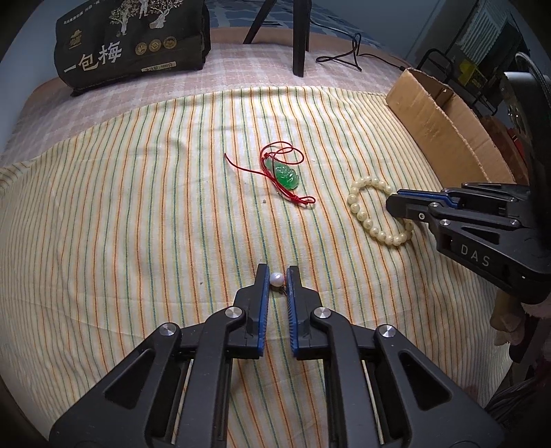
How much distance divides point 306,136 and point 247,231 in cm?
9.9

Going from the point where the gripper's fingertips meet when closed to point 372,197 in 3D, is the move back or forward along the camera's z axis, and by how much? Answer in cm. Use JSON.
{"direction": "forward", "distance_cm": 3.1}

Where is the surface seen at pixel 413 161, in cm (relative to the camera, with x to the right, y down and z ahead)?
(15.2, -6.2, 19.3)

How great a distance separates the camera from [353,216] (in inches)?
5.93

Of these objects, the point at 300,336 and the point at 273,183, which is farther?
the point at 273,183

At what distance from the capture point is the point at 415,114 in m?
0.189

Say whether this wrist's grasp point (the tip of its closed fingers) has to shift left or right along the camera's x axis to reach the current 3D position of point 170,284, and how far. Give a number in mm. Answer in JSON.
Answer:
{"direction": "left", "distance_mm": 63}

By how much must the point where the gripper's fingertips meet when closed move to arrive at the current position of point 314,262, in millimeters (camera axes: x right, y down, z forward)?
(25, -6, 1)

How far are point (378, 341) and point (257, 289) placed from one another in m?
0.059

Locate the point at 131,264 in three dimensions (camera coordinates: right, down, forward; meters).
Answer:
(-0.093, 0.030, 0.111)

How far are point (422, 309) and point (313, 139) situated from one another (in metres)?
0.172

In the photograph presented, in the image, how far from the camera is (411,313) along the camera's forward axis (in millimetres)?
127

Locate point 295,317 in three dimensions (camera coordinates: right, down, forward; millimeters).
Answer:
(8, 41, 79)

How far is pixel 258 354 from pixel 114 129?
21.7cm

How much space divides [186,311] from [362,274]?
0.116 metres

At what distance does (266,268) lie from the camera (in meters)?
0.116

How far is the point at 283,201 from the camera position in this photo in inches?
5.73

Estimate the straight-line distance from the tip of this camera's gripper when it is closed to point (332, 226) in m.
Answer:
0.050

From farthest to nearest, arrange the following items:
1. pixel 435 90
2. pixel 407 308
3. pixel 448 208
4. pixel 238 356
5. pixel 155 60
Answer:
pixel 435 90 → pixel 155 60 → pixel 407 308 → pixel 448 208 → pixel 238 356

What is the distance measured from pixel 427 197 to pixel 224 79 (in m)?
0.233

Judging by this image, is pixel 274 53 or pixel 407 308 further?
pixel 274 53

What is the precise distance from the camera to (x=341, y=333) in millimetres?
66

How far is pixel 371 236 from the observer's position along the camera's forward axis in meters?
0.146

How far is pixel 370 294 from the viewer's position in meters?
0.128

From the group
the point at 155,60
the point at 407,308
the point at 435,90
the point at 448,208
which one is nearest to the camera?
the point at 448,208

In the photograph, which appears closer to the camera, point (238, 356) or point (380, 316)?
point (238, 356)

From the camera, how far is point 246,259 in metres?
0.126
